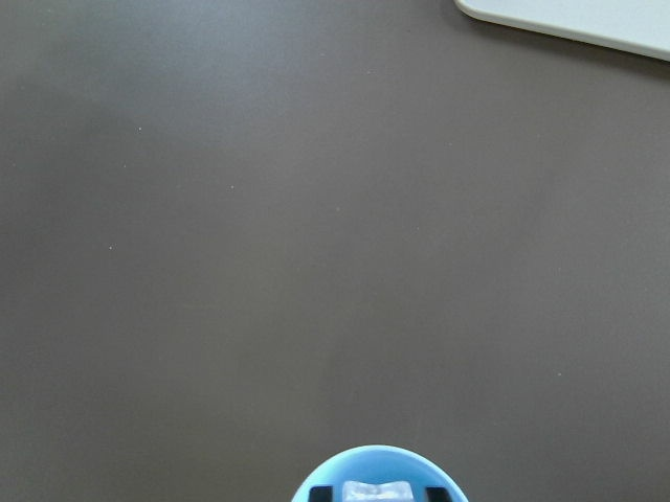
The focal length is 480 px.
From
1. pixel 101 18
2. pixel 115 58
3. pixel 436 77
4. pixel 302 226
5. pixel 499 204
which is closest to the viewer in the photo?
pixel 499 204

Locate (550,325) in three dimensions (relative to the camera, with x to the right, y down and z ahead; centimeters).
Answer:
(12.1, 4.3, 27.4)

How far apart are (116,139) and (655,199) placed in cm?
39.5

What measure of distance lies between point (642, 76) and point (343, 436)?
12.08 inches

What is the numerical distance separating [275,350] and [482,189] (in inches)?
6.62

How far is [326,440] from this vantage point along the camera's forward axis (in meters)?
0.272

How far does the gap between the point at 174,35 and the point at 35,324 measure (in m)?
0.276

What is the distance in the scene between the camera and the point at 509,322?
0.279m

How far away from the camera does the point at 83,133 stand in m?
0.412

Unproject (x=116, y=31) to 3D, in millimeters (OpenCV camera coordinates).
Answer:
(-209, -207, 460)

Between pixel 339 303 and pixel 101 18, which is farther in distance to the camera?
pixel 101 18

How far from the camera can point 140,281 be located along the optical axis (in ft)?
1.114

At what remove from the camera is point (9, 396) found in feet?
1.057

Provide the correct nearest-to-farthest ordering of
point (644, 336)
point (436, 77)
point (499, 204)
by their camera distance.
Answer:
point (644, 336) → point (499, 204) → point (436, 77)

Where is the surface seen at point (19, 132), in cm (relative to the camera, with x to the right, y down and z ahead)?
(-28.1, -10.4, 42.8)

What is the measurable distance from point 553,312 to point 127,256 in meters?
0.286

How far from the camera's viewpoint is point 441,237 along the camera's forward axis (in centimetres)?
30.8

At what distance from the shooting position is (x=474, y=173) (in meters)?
0.323

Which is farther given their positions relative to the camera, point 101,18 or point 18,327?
point 101,18

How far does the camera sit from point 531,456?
0.249m

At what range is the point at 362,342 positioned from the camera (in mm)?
291

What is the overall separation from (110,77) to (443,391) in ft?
1.273

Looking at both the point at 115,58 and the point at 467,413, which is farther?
the point at 115,58
